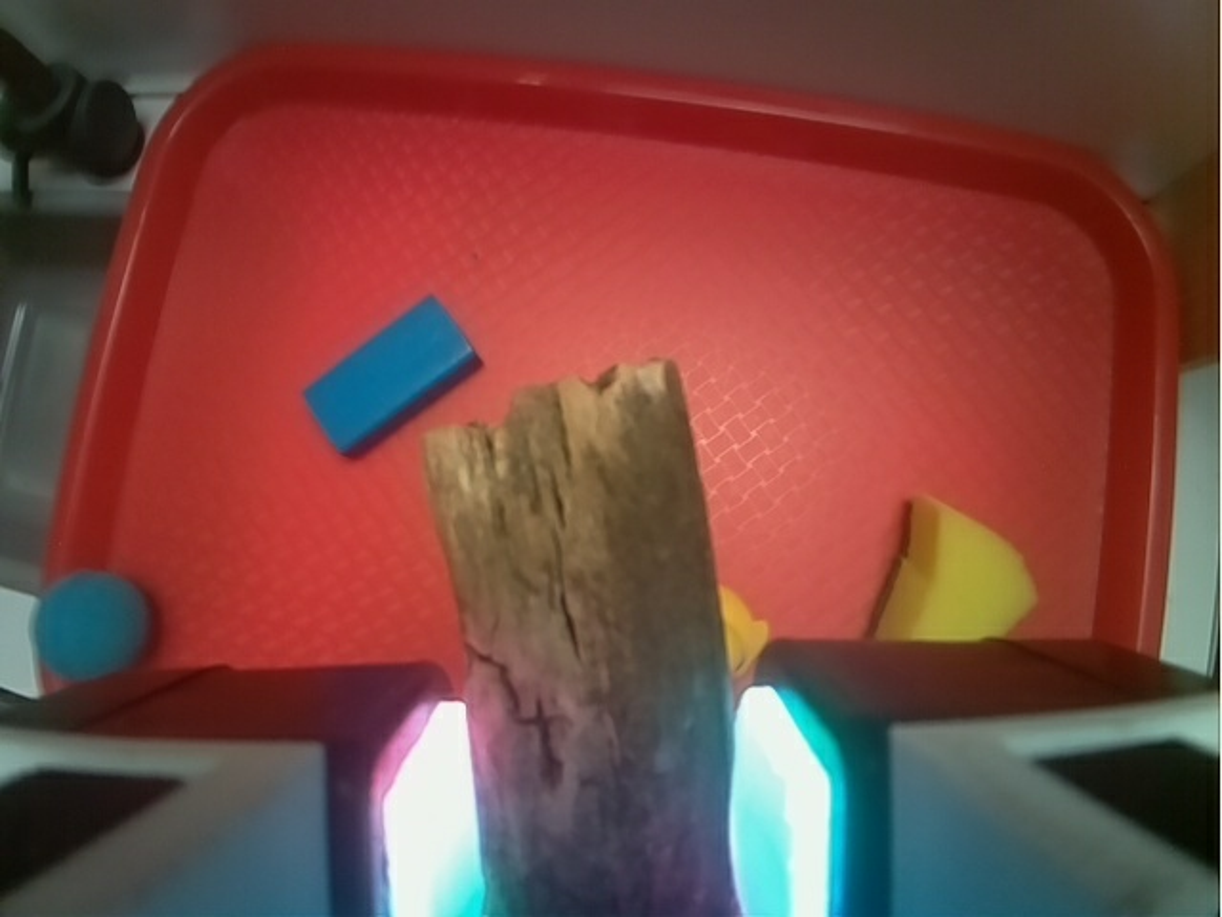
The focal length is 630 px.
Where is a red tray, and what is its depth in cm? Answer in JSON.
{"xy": [573, 86], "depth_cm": 23.6}
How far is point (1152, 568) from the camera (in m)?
0.199
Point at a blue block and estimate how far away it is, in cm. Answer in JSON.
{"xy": [392, 377], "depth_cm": 22.9}
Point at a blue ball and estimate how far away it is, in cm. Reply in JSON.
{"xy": [90, 625], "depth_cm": 22.2}
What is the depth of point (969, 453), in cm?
22.4
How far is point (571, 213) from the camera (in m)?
0.241
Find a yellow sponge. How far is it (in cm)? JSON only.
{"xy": [965, 574], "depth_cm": 18.6}
